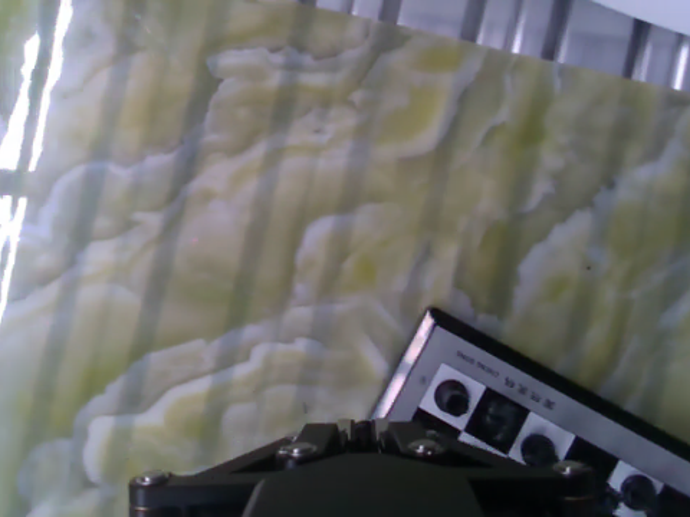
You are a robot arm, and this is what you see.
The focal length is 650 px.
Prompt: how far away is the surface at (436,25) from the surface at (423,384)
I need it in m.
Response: about 0.170 m

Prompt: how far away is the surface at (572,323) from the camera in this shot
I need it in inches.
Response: about 11.9 in

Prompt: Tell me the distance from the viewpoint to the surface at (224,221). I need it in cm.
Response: about 31.1 cm

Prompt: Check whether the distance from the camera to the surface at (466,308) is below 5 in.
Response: no

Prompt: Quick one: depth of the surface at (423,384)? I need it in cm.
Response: about 28.9 cm

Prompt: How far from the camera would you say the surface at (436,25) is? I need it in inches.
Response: about 12.2 in

